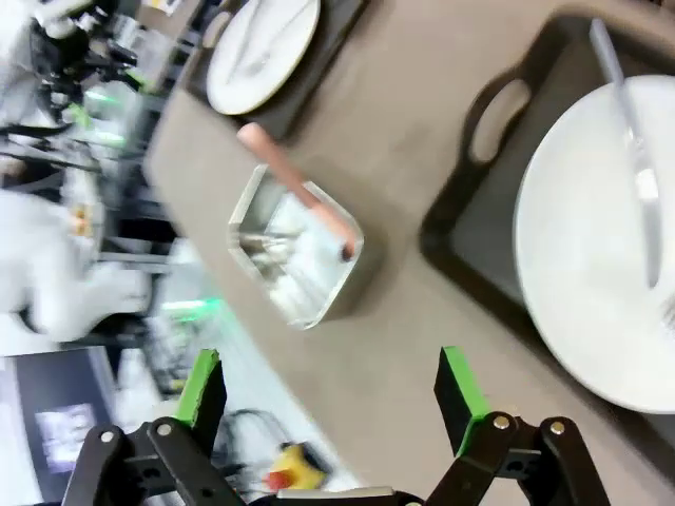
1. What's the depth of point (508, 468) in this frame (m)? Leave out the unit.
0.090
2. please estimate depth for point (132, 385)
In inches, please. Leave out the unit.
42.0
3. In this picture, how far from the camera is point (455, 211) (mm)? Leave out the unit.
331
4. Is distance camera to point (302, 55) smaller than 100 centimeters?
Yes.
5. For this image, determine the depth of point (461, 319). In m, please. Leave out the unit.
0.329
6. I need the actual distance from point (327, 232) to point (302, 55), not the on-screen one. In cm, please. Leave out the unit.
25.4
